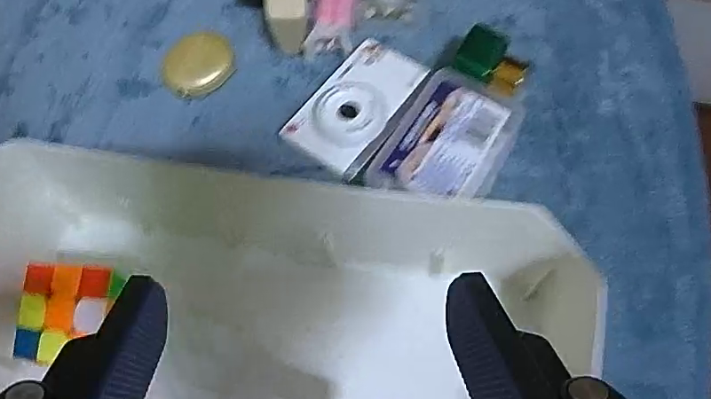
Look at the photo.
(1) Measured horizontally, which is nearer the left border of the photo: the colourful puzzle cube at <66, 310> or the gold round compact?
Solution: The colourful puzzle cube.
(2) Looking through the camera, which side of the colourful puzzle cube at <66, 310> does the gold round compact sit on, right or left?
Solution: Right.
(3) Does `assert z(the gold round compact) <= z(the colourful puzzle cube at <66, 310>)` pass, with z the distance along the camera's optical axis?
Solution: No.
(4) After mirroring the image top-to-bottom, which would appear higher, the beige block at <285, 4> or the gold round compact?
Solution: The gold round compact.
